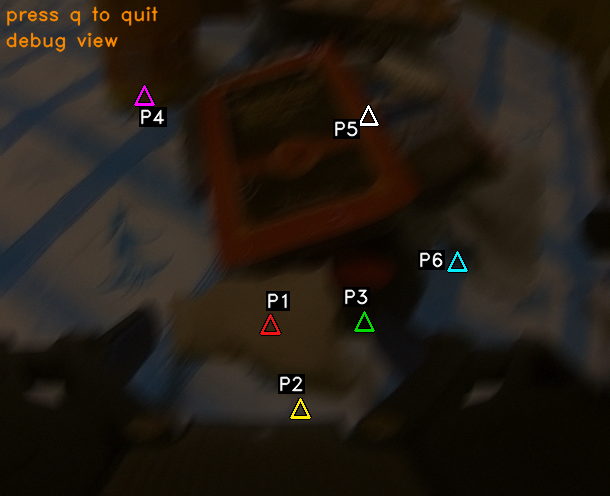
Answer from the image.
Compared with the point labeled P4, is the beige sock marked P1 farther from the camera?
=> nope
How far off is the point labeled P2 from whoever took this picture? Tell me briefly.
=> It's roughly 18.8 centimeters from the lens.
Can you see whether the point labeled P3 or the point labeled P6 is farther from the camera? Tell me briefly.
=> The point labeled P6, I'd say.
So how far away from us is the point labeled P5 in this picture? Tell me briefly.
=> Roughly 23.4 centimeters from the viewpoint.
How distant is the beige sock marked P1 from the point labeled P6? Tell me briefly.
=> Straight line: 14.5 centimeters.
